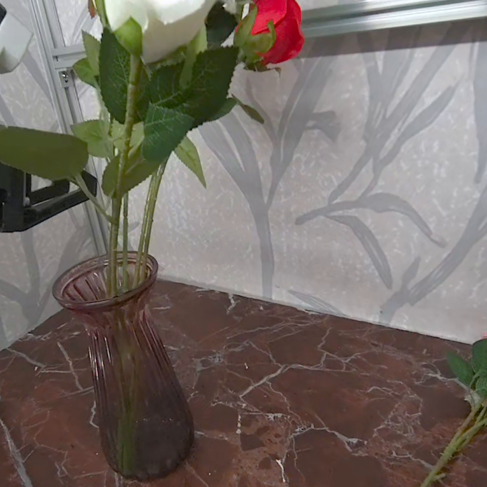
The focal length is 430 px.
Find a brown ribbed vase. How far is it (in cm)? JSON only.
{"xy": [135, 390], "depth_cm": 42.2}
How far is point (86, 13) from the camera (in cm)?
72.6
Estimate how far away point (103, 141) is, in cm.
26.7
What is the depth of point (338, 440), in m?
0.478
